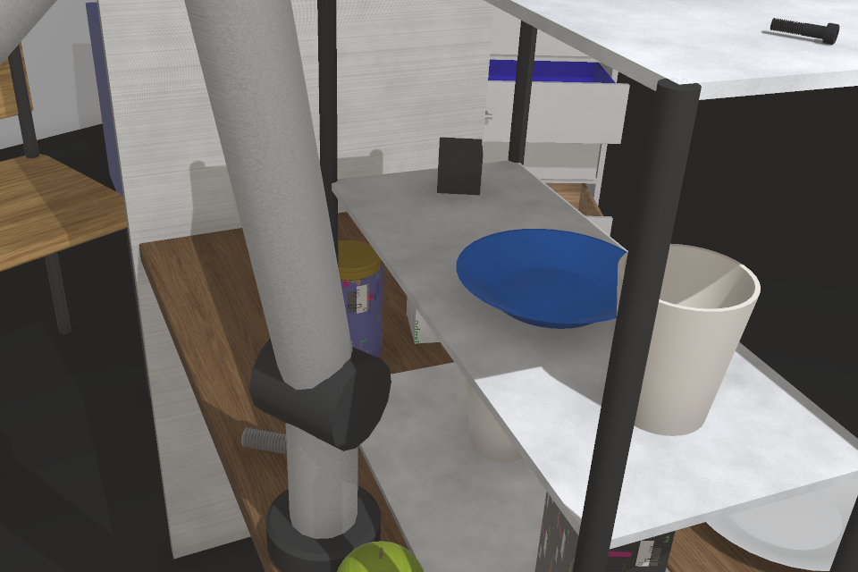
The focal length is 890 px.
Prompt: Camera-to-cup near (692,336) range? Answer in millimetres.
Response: Close to 503 millimeters.

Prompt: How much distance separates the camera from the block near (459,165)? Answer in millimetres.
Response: Somewhere near 842 millimeters.

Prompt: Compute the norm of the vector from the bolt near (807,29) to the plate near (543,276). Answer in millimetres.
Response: I get 329 millimeters.

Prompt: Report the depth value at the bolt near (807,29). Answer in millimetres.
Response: That's 415 millimeters.

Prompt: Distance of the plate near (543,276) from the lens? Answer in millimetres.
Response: 713 millimeters from the camera.

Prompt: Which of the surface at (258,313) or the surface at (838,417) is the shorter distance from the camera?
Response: Should be the surface at (258,313).

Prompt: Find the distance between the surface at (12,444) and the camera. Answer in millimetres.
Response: About 1832 millimeters.

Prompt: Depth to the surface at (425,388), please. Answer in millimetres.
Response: 998 millimeters from the camera.

